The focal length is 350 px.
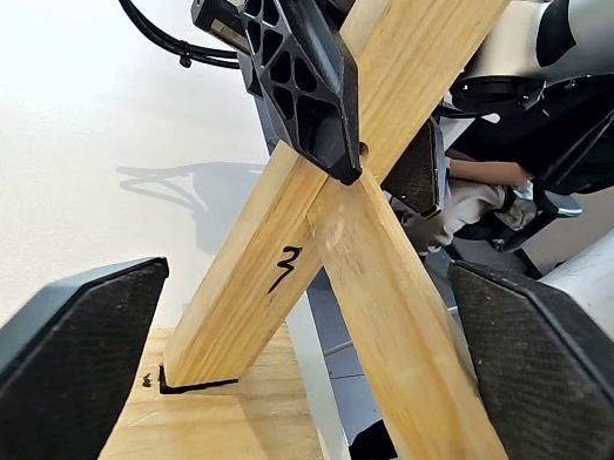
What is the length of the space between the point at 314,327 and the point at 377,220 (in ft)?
0.474

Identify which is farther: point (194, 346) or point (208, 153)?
point (208, 153)

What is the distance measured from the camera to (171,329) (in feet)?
0.625

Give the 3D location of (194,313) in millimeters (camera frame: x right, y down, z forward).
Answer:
(-51, 38, 162)

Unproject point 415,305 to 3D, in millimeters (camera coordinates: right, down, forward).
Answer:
(30, 21, 96)

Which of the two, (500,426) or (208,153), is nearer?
(500,426)

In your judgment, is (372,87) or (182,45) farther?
(182,45)

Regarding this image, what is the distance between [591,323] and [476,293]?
25mm

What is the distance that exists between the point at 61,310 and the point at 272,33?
9.4cm

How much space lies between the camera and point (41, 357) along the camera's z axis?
0.184ft

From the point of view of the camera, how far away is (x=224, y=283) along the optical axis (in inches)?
5.83

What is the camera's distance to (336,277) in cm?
12.6

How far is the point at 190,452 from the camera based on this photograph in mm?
157

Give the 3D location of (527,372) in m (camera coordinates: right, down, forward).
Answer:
(0.040, 0.026, 0.063)

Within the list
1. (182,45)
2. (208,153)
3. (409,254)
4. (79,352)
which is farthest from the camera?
(208,153)

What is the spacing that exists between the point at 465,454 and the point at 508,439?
1.6cm

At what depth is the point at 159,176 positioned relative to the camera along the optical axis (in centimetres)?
25.7

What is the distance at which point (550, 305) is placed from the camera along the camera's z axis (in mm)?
63

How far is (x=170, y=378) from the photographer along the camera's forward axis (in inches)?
6.57

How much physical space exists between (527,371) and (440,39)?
0.097 meters

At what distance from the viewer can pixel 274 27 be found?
0.358ft

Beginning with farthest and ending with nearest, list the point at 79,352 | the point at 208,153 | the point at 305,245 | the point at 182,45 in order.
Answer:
the point at 208,153, the point at 182,45, the point at 305,245, the point at 79,352

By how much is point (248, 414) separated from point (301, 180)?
4.93 inches
